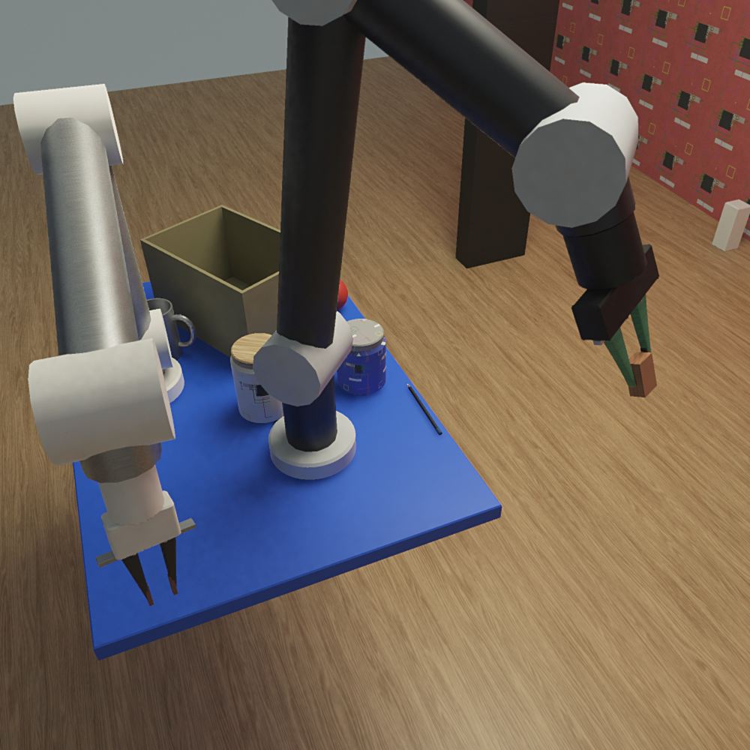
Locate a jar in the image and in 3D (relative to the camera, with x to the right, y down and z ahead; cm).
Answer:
[364,359], at (-1.7, -2.6, 117.8)

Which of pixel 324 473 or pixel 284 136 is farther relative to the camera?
pixel 324 473

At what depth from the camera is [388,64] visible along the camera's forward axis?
547.9 cm

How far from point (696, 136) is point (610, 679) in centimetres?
274.0

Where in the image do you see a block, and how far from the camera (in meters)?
(643,374), 0.804 meters

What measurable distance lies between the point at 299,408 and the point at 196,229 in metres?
0.587

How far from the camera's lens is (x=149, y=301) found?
50.92 inches

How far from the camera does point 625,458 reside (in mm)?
2109

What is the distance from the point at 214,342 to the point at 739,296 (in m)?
2.313

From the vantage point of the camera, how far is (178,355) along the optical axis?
1322mm

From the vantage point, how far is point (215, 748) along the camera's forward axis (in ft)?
4.808

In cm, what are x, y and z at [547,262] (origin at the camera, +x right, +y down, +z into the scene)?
(74.7, -48.7, 303.4)

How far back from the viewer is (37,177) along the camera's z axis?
150.82 inches

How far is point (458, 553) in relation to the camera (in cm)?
184.7

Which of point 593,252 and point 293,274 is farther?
point 293,274

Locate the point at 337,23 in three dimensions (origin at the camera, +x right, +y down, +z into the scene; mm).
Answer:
(-36, -342, 680)

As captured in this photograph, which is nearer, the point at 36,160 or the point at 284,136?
the point at 284,136

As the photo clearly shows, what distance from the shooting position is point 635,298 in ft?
2.505

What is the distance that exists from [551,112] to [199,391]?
81.2 centimetres
